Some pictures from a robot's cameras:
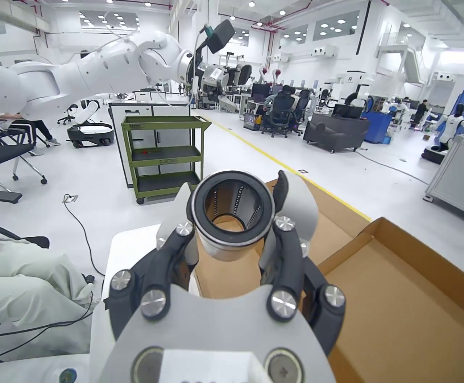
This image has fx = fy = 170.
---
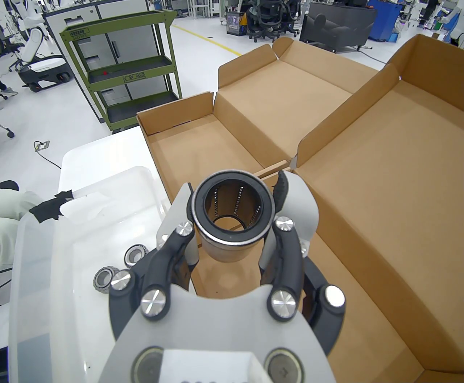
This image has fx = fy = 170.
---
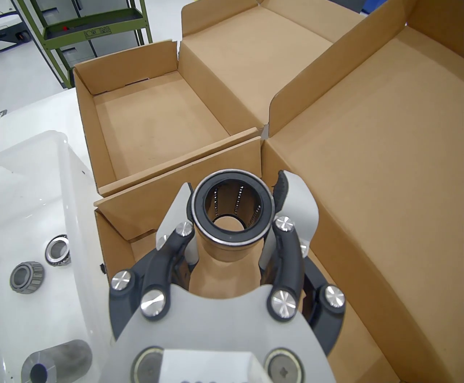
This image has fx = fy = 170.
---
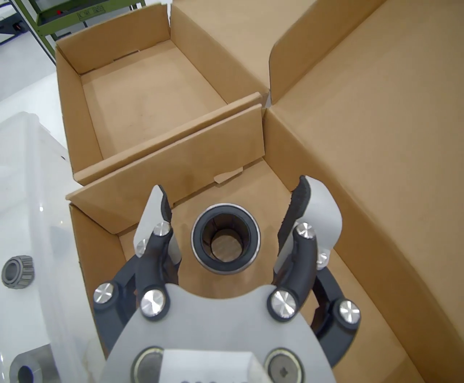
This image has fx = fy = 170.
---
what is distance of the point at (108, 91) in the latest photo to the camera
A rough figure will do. 0.3 meters.
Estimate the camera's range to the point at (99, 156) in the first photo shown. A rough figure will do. 2.5 meters.
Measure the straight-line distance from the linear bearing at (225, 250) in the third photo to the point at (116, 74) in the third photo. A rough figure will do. 0.4 meters.
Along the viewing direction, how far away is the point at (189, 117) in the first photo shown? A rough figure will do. 1.6 meters.
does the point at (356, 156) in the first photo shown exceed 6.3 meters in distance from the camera No.
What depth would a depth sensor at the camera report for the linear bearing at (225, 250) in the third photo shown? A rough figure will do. 0.1 meters.
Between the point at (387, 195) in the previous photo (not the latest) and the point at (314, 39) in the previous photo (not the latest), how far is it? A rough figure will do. 0.3 meters.
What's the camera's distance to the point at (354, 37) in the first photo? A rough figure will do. 4.5 meters.
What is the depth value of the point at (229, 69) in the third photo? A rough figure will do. 0.3 meters.
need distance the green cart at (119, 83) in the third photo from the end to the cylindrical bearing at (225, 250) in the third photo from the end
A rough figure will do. 1.5 meters.
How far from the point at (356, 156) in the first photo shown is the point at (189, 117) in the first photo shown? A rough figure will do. 3.1 meters.
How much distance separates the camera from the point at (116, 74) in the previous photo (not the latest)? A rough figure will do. 0.4 meters.
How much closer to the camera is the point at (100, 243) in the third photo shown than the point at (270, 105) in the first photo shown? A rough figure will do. 3.5 meters.
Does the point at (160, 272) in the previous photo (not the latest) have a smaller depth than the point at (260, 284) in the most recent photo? Yes.
